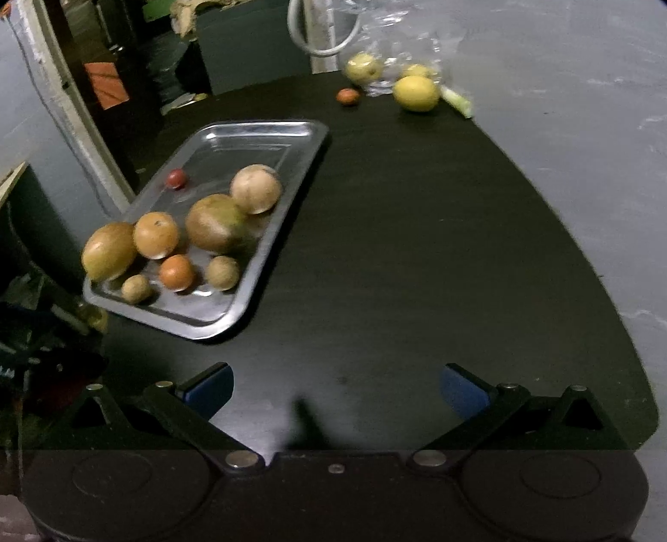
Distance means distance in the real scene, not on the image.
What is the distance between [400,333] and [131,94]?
1751 mm

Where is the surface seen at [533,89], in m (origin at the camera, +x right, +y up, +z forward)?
(0.221, 0.208, 0.264)

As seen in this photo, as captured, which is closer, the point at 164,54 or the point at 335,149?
the point at 335,149

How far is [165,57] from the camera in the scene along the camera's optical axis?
126.0cm

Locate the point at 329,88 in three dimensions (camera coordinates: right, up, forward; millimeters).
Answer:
(-7, 313, 486)

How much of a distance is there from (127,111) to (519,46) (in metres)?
1.779

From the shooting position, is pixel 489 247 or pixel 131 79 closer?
pixel 489 247

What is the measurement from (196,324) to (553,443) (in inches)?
9.76

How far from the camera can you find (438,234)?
11.26 inches

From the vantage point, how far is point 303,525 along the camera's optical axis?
3.7 cm

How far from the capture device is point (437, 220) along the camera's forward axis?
29.5 cm

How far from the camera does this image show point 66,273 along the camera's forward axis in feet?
3.308

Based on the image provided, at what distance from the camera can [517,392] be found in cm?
8.0

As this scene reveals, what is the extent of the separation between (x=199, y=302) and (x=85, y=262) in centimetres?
13.7

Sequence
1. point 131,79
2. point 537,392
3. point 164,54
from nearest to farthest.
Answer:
point 537,392, point 131,79, point 164,54

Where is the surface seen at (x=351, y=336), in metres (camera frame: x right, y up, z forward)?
(0.013, -0.049, 0.237)

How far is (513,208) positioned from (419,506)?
1.098 feet

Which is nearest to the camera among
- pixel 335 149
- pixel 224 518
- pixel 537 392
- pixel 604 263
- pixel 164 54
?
pixel 224 518

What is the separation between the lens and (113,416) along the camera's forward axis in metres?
0.060

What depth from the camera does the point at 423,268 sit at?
0.871 feet

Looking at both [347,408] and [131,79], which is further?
[131,79]

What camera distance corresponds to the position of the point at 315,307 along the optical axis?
0.253 meters

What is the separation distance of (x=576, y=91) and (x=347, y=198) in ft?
0.881
